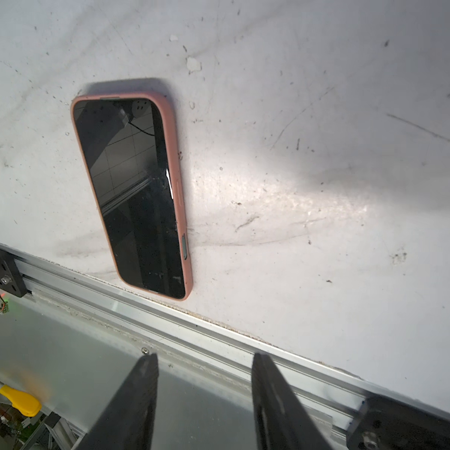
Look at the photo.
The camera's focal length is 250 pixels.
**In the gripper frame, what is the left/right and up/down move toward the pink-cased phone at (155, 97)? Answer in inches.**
left 1.1 in; up 3.3 in

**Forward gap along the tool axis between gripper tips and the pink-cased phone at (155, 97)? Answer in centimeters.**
9.0 cm

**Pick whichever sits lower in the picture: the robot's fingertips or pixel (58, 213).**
the robot's fingertips

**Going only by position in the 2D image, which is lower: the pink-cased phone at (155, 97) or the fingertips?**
the fingertips

